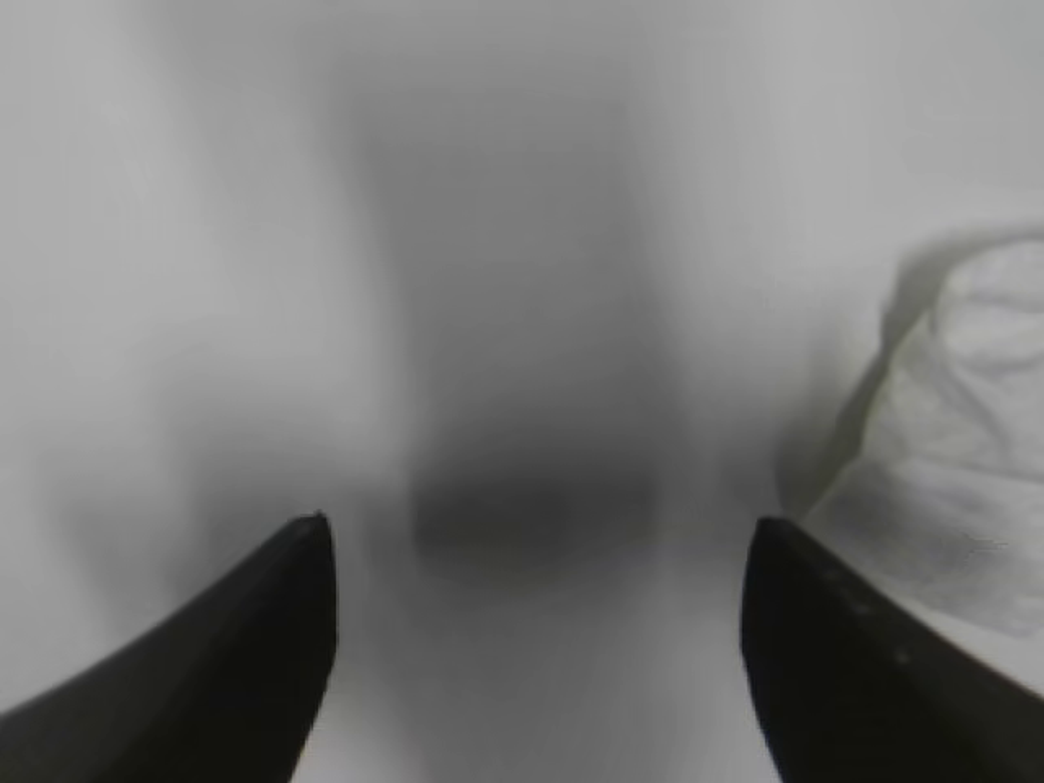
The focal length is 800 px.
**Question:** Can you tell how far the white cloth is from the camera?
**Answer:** 5.1 inches.

